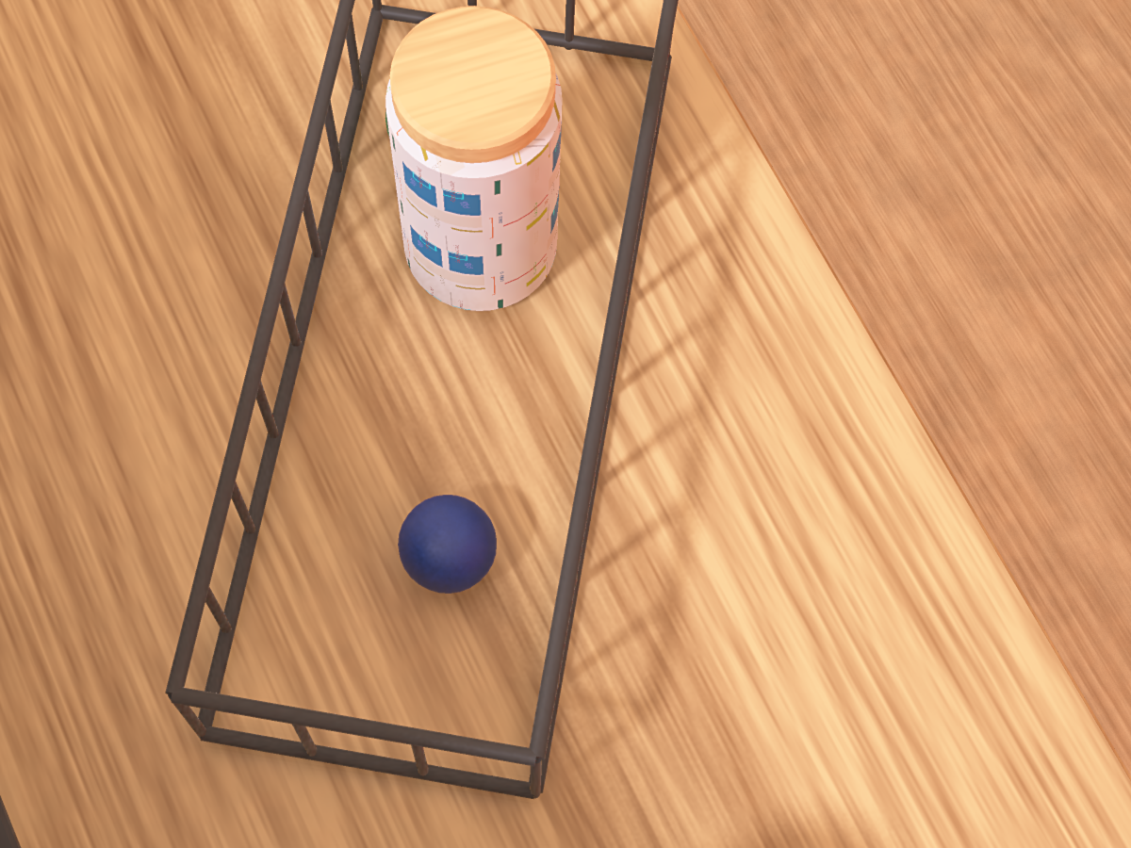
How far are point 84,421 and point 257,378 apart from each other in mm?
119

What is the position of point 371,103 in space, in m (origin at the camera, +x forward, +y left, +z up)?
(0.926, 0.094, 0.156)

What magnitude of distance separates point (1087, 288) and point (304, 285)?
3.730 feet

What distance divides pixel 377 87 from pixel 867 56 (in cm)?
108.7

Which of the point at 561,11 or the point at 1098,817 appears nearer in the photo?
the point at 1098,817

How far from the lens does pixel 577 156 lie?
918mm

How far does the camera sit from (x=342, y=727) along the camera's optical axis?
0.736 m

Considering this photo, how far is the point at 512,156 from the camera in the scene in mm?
762

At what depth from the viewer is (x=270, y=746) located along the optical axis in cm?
80.4

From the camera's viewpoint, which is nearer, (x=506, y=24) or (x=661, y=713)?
(x=506, y=24)

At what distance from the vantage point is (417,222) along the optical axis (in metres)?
0.821

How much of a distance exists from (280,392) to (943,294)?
42.82 inches

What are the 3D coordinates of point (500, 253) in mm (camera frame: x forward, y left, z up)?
(829, 28, 74)

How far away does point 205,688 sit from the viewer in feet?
2.670

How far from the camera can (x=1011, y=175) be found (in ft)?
6.149

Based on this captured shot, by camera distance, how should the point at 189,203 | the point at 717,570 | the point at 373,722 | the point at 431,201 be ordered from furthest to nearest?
the point at 189,203, the point at 717,570, the point at 431,201, the point at 373,722

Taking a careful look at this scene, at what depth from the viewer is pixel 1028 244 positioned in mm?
1847

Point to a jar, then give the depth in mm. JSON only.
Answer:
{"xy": [476, 155], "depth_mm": 751}
